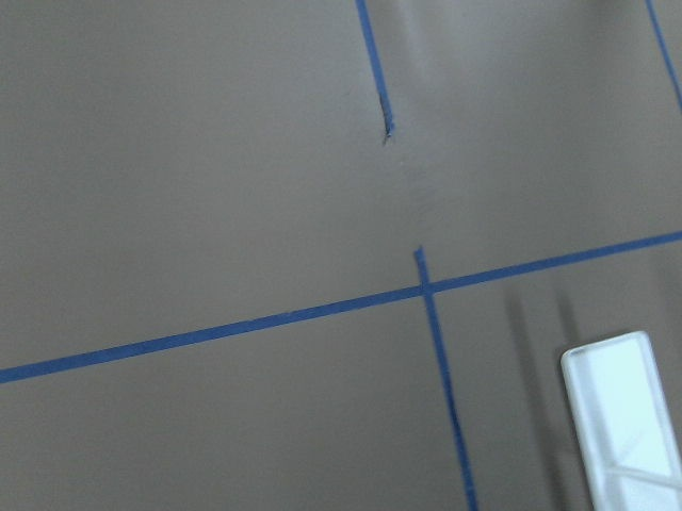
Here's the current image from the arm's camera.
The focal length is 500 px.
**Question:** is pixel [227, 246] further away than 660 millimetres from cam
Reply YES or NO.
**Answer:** NO

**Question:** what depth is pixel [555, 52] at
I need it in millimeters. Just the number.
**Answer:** 606

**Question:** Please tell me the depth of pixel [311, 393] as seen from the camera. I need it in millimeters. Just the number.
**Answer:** 433

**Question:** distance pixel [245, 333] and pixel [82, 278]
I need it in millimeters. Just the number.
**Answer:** 134

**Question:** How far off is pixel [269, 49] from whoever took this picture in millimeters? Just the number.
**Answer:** 472

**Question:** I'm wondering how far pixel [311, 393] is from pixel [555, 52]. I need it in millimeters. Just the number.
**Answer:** 500

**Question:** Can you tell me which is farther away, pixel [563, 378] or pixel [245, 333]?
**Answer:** pixel [563, 378]

